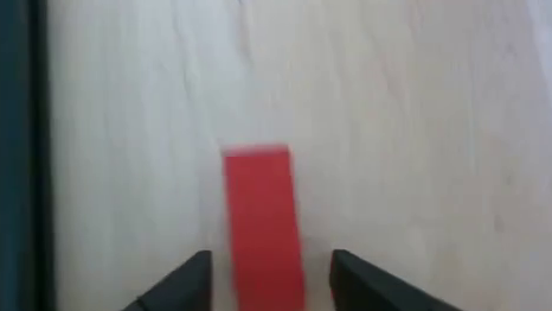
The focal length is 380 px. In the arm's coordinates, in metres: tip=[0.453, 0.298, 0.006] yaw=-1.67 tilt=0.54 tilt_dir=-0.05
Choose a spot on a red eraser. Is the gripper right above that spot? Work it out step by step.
Red eraser: pixel (265, 230)
Spot straight below the gripper: (274, 269)
Offset right in the image: about -0.003 m
Offset up in the image: about 0.011 m
Image right, in the arm's axes = (cos(yaw), sin(yaw)) = (cos(-1.67), sin(-1.67)) = (-0.099, -0.995)
Image up, in the arm's axes = (-sin(yaw), cos(yaw)) = (0.995, -0.099)
Move = offset right * image right + offset up * image up = -0.003 * (-0.099, -0.995) + 0.011 * (0.995, -0.099) = (0.011, 0.002) m
New position = tip + move = (0.453, 0.298) + (0.011, 0.002) = (0.464, 0.300) m
Distance to move = sqrt(0.011^2 + 0.002^2) = 0.011 m
Lined up (within 0.02 m)? 0.011 < 0.02, so yes
